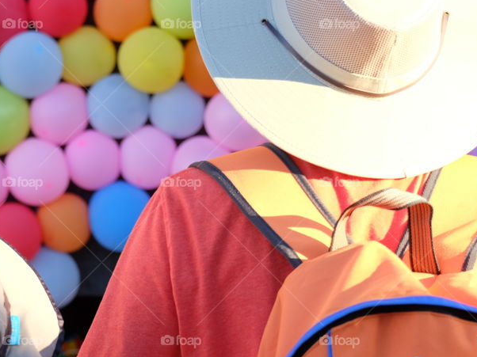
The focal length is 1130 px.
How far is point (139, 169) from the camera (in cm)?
198.5
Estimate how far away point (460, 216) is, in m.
1.217
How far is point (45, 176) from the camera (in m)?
1.968
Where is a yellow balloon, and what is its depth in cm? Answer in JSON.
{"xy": [151, 60], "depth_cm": 195.4}
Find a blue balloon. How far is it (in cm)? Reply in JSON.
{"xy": [116, 213], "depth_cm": 196.3}
